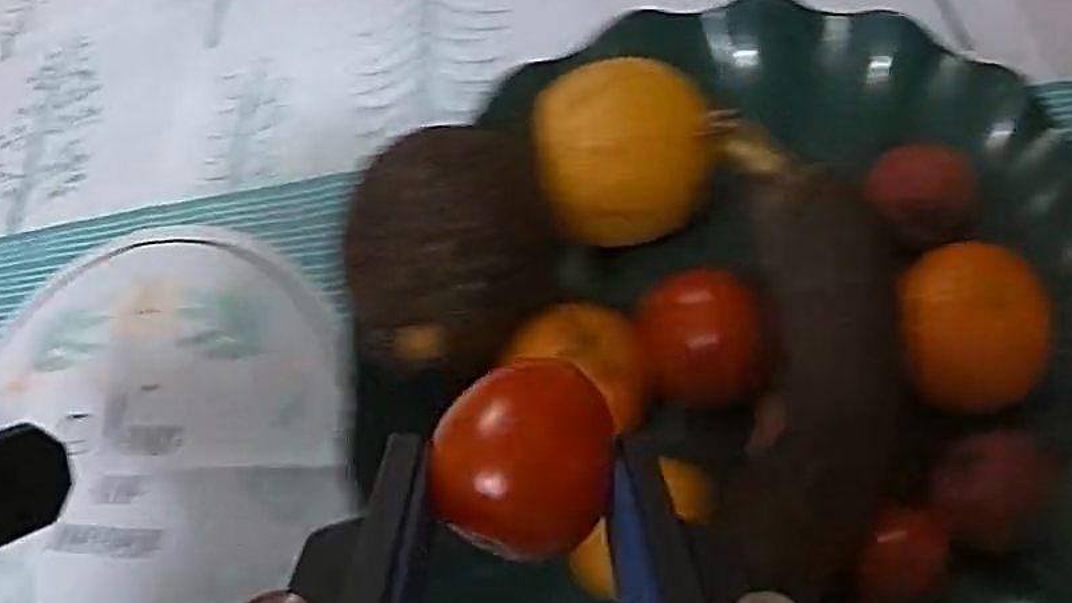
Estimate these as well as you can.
- To put the dark green scalloped plate at pixel (836, 90) where the red tomato at pixel (526, 438) is, should it go right or left in the photo?
Options: left | right
- left
- Where is the red tomato at pixel (526, 438) vertically in the frame compared to the dark green scalloped plate at pixel (836, 90), up or down?
Options: up | down
- down
- In the wrist camera image, does the brown round fruit at pixel (992, 486) need to be moved right or left to be at the red tomato at pixel (526, 438)?
Options: right | left
- left
- width of the red tomato at pixel (526, 438) less than 1 cm?
Options: No | Yes
- No
- Regarding the picture, is the brown round fruit at pixel (992, 486) down or up from the dark green scalloped plate at pixel (836, 90)?
Options: down | up
- down
- The dark green scalloped plate at pixel (836, 90) is where the red tomato at pixel (526, 438) needs to go. Does it have to move closer to the camera or farther from the camera?
Options: farther | closer
- farther
- To get to the dark green scalloped plate at pixel (836, 90), which way along the depth axis does the brown round fruit at pixel (992, 486) move, closer to the camera or farther from it?
Options: closer | farther
- farther
